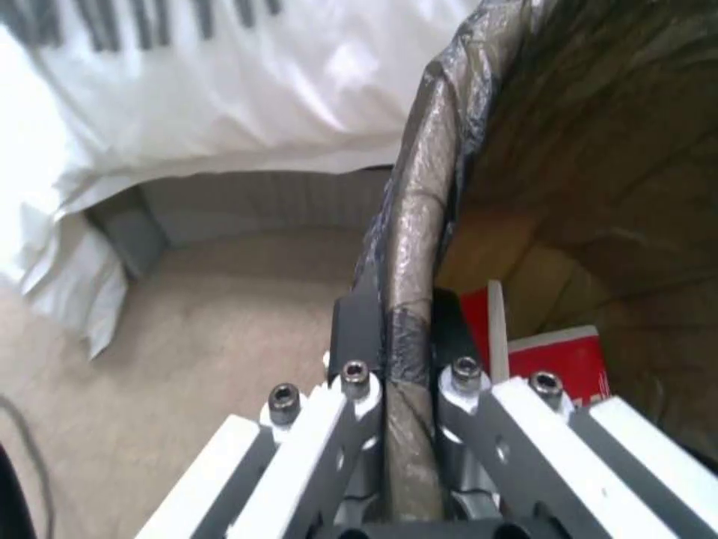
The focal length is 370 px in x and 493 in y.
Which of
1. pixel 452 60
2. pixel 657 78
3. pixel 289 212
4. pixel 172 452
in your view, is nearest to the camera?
pixel 452 60

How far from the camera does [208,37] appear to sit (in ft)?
1.428

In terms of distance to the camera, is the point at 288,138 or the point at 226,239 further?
the point at 226,239

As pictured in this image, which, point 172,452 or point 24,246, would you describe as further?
point 172,452

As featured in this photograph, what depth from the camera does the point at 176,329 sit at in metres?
0.744

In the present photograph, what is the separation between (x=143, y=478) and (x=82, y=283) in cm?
26.9

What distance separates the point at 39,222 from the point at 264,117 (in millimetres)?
333

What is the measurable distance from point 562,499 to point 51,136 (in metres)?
0.649

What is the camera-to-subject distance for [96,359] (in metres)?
0.708

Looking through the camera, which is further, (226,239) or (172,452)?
(226,239)

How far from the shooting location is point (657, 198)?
0.636 feet

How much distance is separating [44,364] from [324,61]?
719 mm

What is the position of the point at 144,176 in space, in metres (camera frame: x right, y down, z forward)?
(-0.332, -0.112, 0.561)

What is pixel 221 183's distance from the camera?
2.486ft

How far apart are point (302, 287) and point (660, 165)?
66.7 cm

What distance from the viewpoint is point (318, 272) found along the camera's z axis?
0.806 m

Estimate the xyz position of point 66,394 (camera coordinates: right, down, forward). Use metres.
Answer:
(-0.546, 0.171, 0.671)

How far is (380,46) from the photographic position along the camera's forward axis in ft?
1.379

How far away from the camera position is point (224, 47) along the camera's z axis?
44.1 centimetres

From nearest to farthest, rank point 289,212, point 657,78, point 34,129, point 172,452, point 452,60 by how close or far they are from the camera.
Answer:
point 452,60, point 657,78, point 34,129, point 172,452, point 289,212

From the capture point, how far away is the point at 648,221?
20.2cm

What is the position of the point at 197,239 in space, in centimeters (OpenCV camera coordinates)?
(-37.5, -5.7, 84.4)

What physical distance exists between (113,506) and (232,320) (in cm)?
30.4
